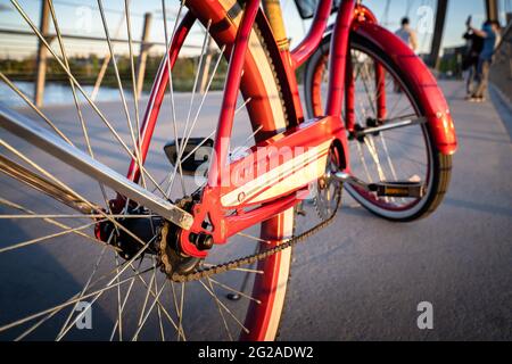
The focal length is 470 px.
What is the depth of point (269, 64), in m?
0.958
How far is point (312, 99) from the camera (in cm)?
166.1
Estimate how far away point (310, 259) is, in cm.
128.3
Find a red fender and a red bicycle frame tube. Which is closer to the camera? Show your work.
Red fender: at (416, 83), depth ≈ 123.9 cm
Red bicycle frame tube: at (159, 93), depth ≈ 94.6 cm
Depths: 94.6 < 123.9
Closer to the camera: red bicycle frame tube
